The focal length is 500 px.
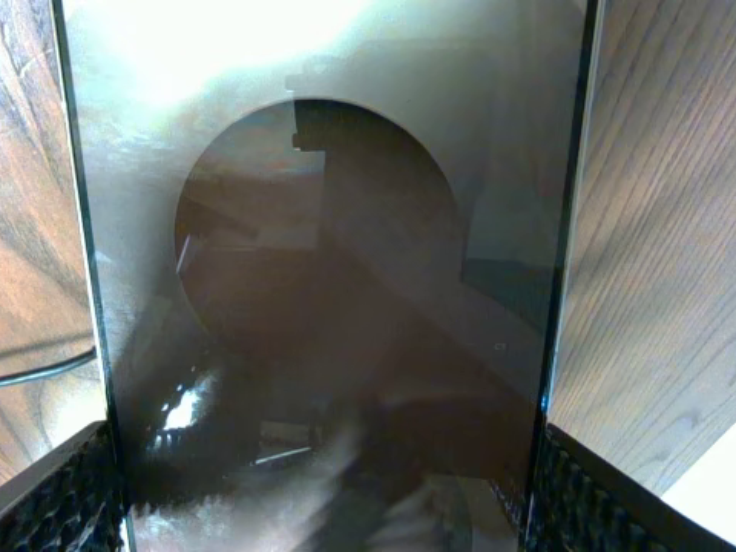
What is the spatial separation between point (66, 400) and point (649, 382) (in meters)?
0.435

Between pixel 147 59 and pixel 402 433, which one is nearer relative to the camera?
pixel 147 59

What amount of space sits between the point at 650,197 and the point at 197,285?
0.261 m

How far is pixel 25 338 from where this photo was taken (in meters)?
0.216

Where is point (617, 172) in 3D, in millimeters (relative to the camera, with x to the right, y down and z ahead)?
(121, -50, 250)

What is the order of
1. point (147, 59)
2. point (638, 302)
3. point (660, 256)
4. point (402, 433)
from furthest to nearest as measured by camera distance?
point (638, 302) → point (660, 256) → point (402, 433) → point (147, 59)

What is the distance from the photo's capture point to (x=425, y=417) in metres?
0.089

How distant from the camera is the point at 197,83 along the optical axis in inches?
2.79

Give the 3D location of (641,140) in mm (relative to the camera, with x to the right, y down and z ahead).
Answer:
(127, -64, 240)

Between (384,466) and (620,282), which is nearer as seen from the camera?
(384,466)

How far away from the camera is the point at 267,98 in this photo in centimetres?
7.2

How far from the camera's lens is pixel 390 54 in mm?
70

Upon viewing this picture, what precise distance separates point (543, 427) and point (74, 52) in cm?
9.6

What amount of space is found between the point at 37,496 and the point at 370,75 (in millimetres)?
72

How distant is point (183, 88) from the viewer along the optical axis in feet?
0.233

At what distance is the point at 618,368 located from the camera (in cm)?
39.8

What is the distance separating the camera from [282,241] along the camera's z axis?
80 mm

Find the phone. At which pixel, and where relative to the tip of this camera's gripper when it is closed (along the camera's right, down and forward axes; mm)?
(333,230), offset (2, -41, -16)
